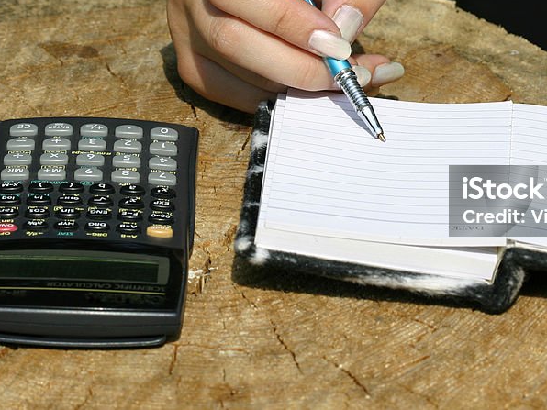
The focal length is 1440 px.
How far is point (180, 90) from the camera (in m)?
0.622
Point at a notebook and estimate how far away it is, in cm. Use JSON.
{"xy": [428, 234], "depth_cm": 50.9}
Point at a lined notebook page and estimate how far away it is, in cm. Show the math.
Position in the image: (374, 170)
Edges: (264, 179), (508, 152)
Apparent span = sqrt((508 - 264)^2 + (179 - 152)^2) = 245 px
True span ≈ 9.2 cm
Distance = focal length * true span / apparent span = 1440 * 9.2 / 245 = 54.1 cm
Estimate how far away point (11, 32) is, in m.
0.644
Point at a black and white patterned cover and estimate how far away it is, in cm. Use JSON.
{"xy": [511, 258], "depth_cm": 50.3}
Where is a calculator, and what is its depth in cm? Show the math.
Position in the image: (82, 234)
Edges: (12, 342), (151, 121)
Apparent span = sqrt((151 - 12)^2 + (342 - 121)^2) = 261 px
True span ≈ 9.5 cm
Distance = focal length * true span / apparent span = 1440 * 9.5 / 261 = 52.4 cm
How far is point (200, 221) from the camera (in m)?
0.550
